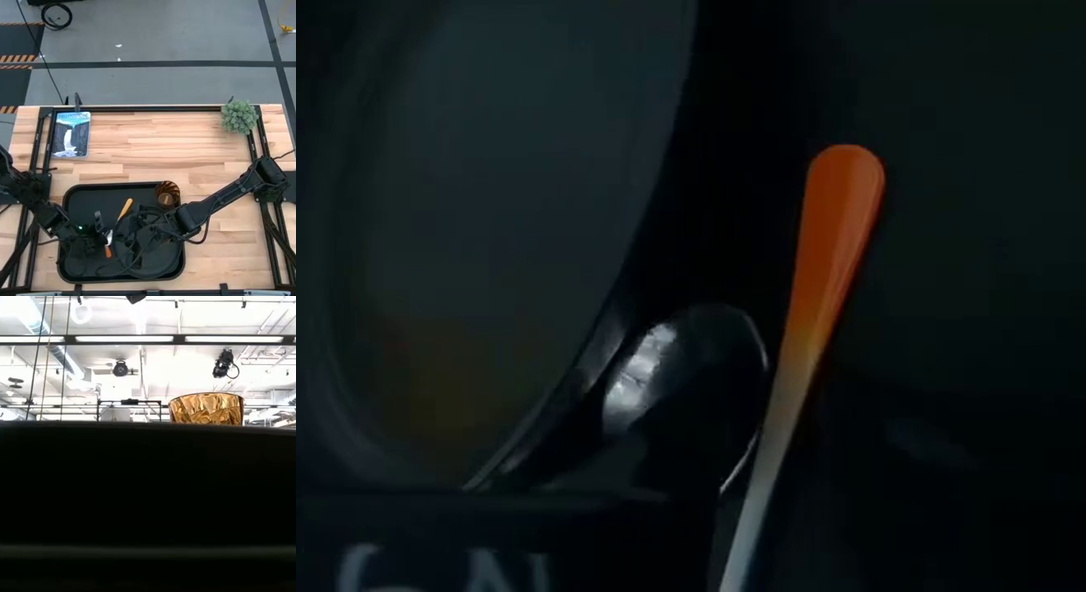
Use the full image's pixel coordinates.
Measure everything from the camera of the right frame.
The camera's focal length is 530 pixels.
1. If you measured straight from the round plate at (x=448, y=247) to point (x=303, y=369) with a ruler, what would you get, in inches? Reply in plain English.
The distance from the round plate at (x=448, y=247) to point (x=303, y=369) is 3.4 in.
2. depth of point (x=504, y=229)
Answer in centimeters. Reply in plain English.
In camera coordinates, point (x=504, y=229) has a depth of 17.5 cm.
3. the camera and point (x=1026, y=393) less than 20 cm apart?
yes
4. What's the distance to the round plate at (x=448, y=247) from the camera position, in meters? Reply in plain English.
From the viewpoint of this photo, the round plate at (x=448, y=247) is 0.190 m away.
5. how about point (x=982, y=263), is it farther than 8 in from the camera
no
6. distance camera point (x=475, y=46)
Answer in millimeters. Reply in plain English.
From the lens, point (x=475, y=46) is about 203 mm away.
